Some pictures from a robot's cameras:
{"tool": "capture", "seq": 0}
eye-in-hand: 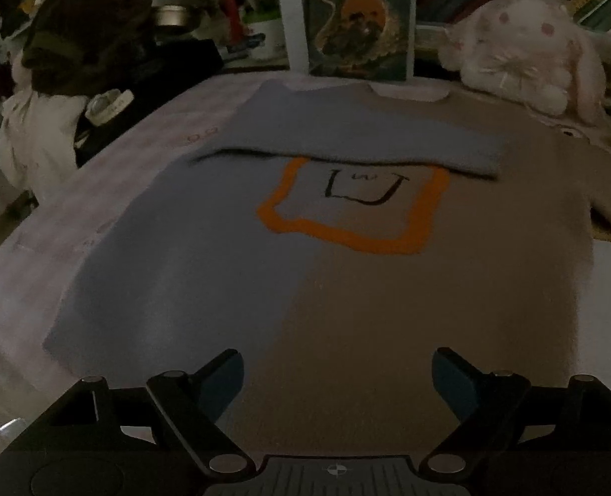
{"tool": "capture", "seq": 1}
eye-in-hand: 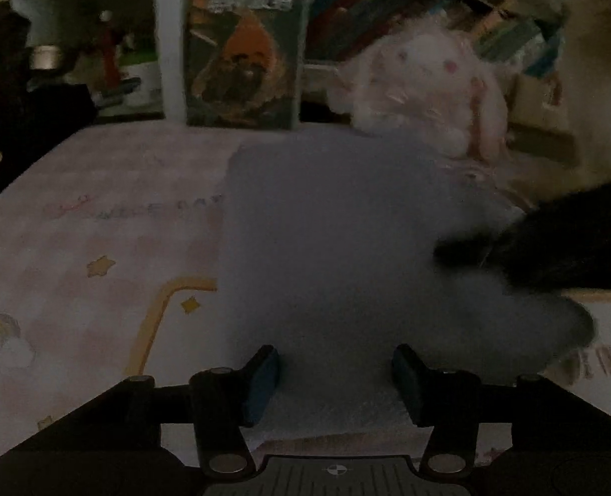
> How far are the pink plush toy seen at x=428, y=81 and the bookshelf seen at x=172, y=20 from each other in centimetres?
Approx. 37 cm
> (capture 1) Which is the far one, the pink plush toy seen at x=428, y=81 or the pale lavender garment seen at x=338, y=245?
The pink plush toy
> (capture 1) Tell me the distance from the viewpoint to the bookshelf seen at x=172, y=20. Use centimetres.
Approx. 45 cm
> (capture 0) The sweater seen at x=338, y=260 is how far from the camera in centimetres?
Approx. 24 cm
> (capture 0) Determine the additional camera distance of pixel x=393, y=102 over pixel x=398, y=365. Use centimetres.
Approx. 23 cm
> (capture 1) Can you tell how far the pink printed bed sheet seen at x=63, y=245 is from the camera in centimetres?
Approx. 30 cm
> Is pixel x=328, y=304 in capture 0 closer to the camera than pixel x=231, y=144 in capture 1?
Yes
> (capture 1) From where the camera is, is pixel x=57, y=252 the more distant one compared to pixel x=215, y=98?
No
